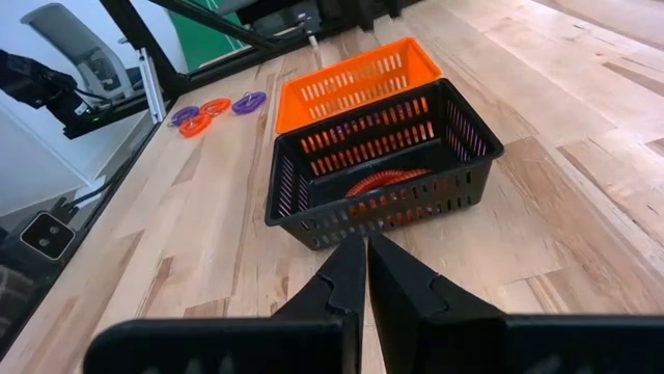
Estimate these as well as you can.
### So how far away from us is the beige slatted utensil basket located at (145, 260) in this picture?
I can't find the beige slatted utensil basket in this picture.

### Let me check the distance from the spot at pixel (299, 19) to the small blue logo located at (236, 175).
I can't answer that: there isn't a small blue logo in the photo.

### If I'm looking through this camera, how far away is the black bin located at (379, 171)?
Maybe 30.1cm.

